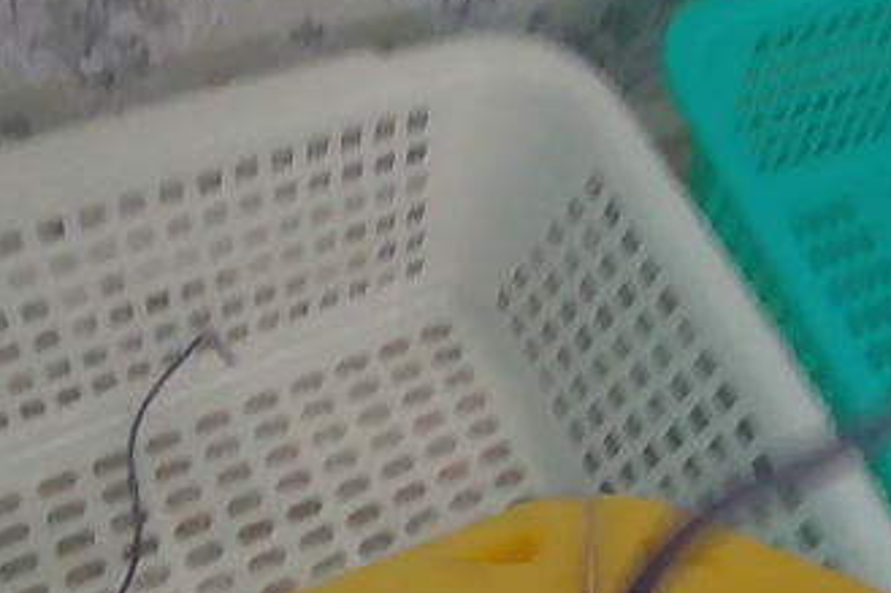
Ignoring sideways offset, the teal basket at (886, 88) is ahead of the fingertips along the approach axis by 33.6 cm.
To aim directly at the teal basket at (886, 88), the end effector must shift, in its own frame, down.
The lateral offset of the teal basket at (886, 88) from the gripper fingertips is 12.3 cm right.
